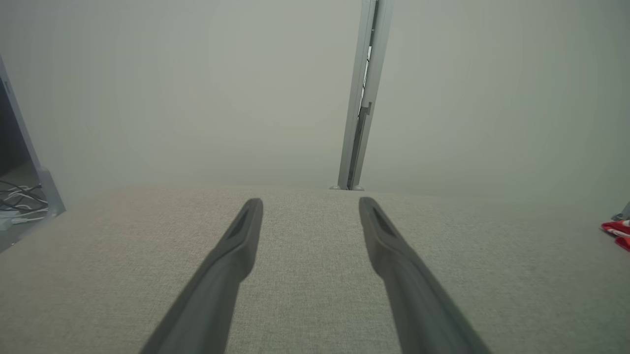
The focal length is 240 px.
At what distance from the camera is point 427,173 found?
0.756m

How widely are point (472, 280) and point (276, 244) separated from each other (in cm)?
22.6

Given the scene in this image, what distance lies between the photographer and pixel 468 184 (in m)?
0.768

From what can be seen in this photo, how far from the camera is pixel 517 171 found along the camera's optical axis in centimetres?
74.6

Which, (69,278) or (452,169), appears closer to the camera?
(69,278)

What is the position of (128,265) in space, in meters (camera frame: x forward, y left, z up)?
(0.255, 0.199, -0.100)

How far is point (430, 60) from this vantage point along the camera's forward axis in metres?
0.624

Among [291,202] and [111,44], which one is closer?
[291,202]

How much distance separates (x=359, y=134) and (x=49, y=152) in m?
0.929

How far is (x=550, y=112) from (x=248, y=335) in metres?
0.920

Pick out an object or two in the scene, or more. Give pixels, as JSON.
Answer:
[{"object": "garment", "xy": [618, 229]}]

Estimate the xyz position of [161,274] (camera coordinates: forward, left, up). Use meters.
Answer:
(0.247, 0.156, -0.105)

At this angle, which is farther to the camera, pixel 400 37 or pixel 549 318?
pixel 400 37

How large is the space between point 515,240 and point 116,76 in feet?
3.005

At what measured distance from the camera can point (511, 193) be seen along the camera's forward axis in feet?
2.547

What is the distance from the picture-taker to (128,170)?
731mm

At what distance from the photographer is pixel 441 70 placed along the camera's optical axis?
24.89 inches

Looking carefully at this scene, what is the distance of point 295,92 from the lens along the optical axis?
64.7 cm
